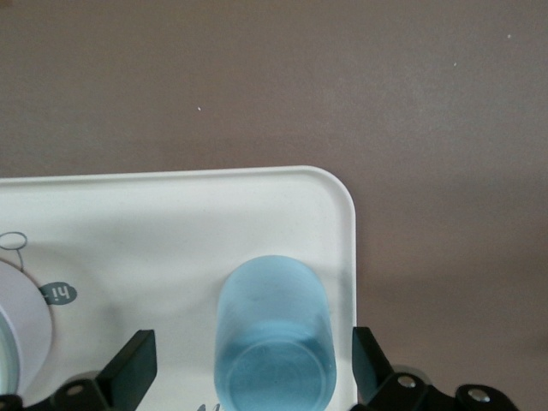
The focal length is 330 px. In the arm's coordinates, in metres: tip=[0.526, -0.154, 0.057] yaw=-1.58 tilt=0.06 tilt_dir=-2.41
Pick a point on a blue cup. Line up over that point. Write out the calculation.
Blue cup: pixel (274, 343)
Going straight down, the gripper lands at: (255, 334)
Gap right in the image ≈ 0.009 m
Gap up in the image ≈ 0.009 m, ignoring height (the point only appears below the landing spot because of the viewpoint)
Image right, in the arm's axes = (cos(yaw), sin(yaw)) = (cos(-1.58), sin(-1.58)) = (-0.009, -1.000)
Image up, in the arm's axes = (-sin(yaw), cos(yaw)) = (1.000, -0.009)
Move = gap right × image right + gap up × image up = 0.009 × (-0.009, -1.000) + 0.009 × (1.000, -0.009) = (0.009, -0.009) m
Goal = tip + move = (0.526, -0.154) + (0.009, -0.009) = (0.535, -0.163) m
Length of the move = √(0.009² + (-0.009)²) = 0.013 m
Lined up before the move (within 0.02 m)? 0.013 < 0.02, so yes
